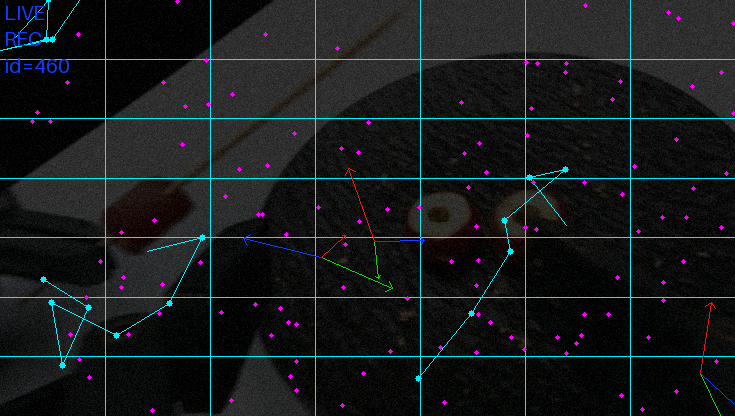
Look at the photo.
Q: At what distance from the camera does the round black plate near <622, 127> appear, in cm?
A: about 18cm
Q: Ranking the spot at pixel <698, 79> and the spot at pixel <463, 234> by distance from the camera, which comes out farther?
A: the spot at pixel <698, 79>
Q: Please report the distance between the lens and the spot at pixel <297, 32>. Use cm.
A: about 41cm
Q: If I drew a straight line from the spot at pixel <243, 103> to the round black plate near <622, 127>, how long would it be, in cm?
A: about 29cm
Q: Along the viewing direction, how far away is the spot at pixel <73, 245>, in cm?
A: about 16cm
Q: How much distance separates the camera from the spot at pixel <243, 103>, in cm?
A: about 36cm
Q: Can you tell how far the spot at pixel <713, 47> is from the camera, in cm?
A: about 21cm
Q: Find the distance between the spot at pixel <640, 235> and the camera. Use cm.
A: about 15cm
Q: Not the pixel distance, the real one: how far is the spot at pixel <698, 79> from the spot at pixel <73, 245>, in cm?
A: about 30cm
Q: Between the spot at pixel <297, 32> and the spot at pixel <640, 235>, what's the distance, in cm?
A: about 37cm
